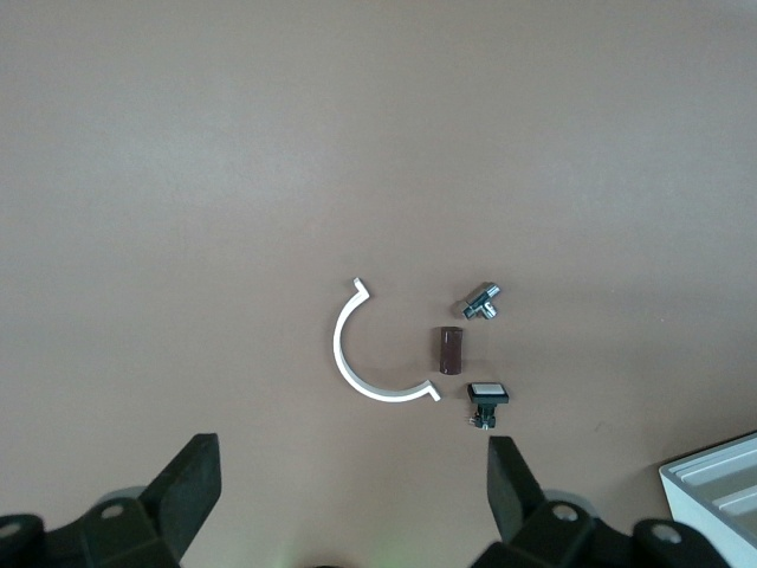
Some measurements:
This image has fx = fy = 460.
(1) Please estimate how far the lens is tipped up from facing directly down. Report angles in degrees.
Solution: 8
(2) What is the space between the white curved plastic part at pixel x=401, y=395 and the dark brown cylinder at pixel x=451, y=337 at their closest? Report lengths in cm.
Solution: 1.9
